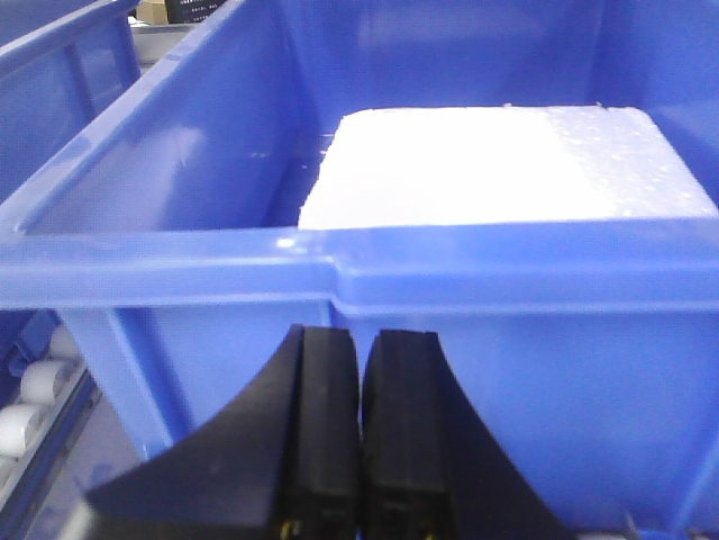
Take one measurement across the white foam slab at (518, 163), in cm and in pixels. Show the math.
True span: about 24.7 cm
Edge pixels: (319, 170), (680, 158)
Apparent span = sqrt((680 - 319)^2 + (170 - 158)^2) = 361 px
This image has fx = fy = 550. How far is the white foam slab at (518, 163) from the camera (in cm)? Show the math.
Distance from the camera = focal length * true span / apparent span = 550 * 24.7 / 361 = 37.6 cm
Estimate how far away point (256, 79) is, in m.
0.468
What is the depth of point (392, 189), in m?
0.367
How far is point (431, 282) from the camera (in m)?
0.152
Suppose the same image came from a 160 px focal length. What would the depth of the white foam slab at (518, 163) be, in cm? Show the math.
Distance from the camera = focal length * true span / apparent span = 160 * 24.7 / 361 = 10.9 cm
